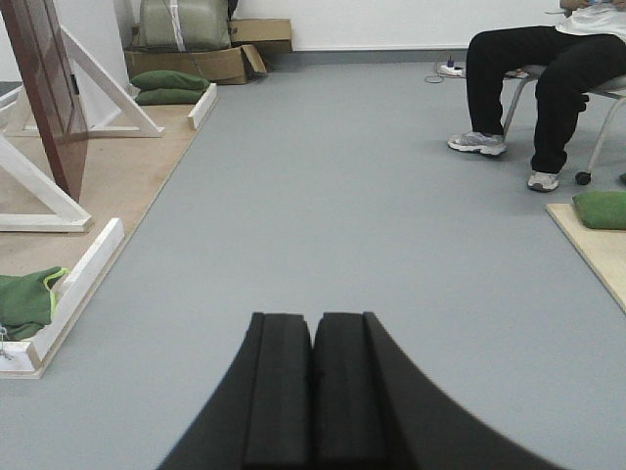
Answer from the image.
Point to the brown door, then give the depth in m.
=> (42, 79), 1.79 m
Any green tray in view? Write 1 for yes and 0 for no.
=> 0
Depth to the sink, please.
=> Not in frame.
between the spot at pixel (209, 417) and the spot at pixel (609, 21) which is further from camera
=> The spot at pixel (609, 21).
